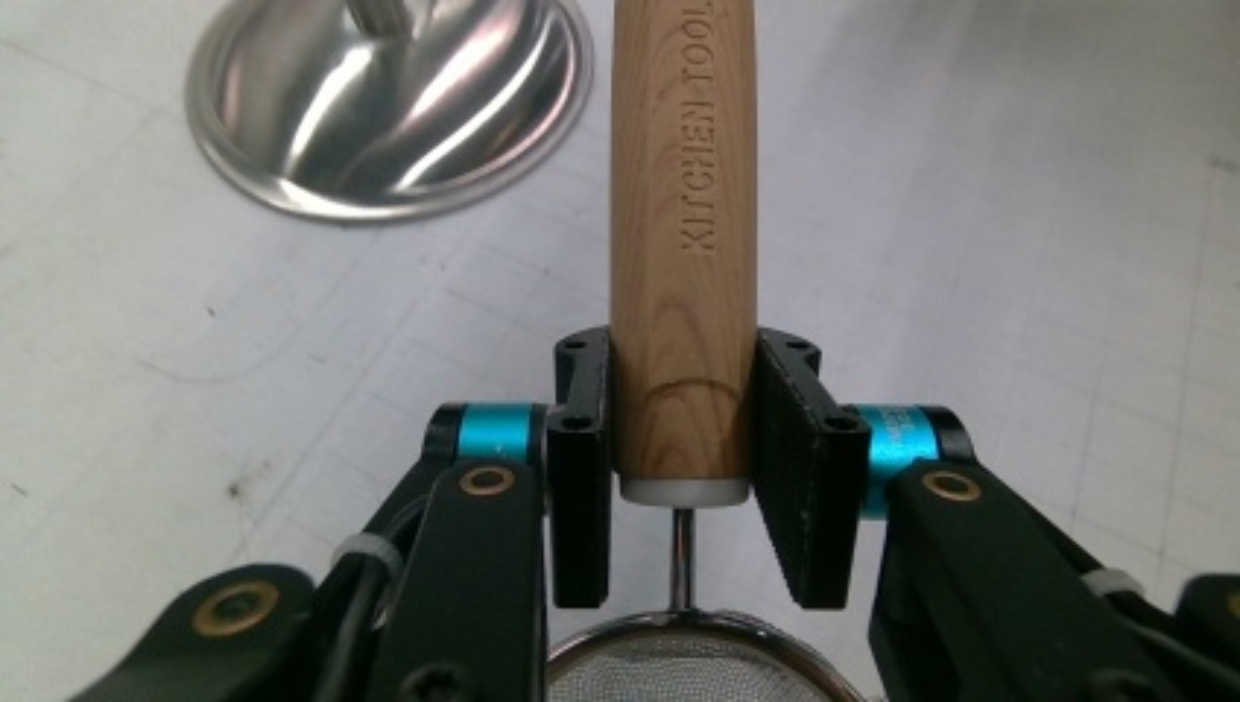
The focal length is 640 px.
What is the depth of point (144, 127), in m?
0.224
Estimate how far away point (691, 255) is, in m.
0.084
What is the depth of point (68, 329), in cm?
18.9
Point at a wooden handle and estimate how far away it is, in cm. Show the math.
Pixel: (682, 80)
Opposite edges: (612, 253), (755, 253)
Size in pixels = 755 - 612 = 143 px
True size ≈ 2.0 cm
Distance = focal length · true size / size in pixels = 640 · 2.0 / 143 = 9.0 cm
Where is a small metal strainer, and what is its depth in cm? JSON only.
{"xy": [685, 653], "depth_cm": 8.5}
